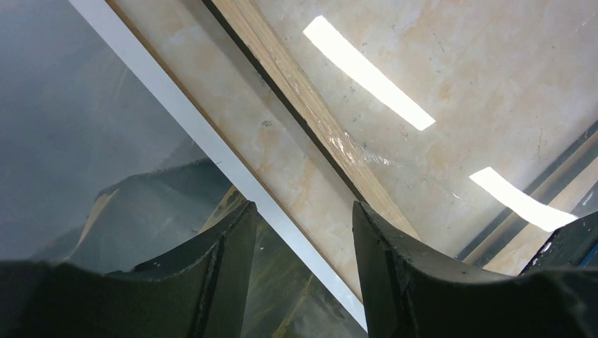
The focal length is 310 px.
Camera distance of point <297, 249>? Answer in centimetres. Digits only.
20.5

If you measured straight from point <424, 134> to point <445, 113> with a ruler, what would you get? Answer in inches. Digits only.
0.9

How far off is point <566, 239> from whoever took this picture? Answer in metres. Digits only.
0.309

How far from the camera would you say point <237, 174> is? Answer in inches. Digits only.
7.0

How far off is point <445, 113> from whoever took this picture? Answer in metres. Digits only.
0.221

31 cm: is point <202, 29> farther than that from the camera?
no

